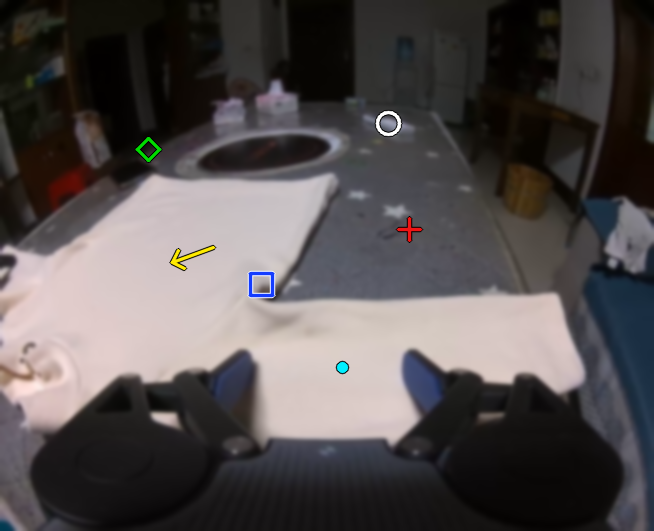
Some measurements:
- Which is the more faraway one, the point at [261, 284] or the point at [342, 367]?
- The point at [261, 284].
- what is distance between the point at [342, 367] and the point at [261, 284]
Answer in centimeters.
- 8.2 cm.
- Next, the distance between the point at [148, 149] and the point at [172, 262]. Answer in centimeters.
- 418.6 cm.
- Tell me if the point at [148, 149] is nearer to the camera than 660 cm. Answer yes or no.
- Yes.
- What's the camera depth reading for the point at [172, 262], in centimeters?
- 23.4 cm.
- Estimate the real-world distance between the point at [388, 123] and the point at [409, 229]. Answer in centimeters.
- 42.6 cm.
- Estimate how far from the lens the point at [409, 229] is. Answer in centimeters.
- 27.1 cm.
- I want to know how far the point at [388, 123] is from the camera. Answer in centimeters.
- 57.8 cm.
